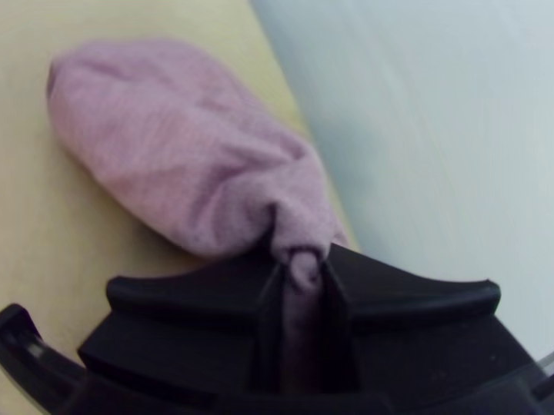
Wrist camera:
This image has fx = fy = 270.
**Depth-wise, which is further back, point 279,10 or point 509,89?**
point 279,10

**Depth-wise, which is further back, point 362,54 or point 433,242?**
point 433,242

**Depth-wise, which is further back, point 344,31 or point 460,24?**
point 344,31

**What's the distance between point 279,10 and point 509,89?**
282 mm

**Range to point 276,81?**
243 mm

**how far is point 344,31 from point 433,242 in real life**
267 mm

